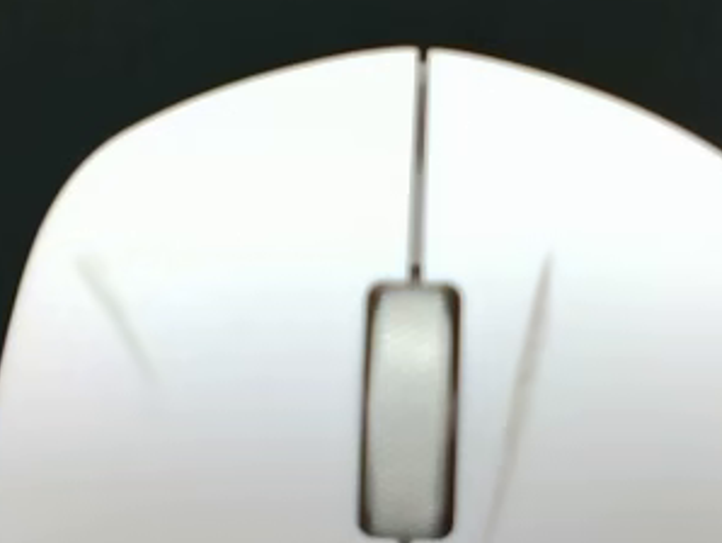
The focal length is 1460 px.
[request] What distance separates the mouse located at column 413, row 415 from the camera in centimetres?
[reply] 9.1 centimetres
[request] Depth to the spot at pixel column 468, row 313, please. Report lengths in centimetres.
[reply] 9.2 centimetres
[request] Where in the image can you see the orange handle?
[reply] I don't see the orange handle anywhere in the frame.
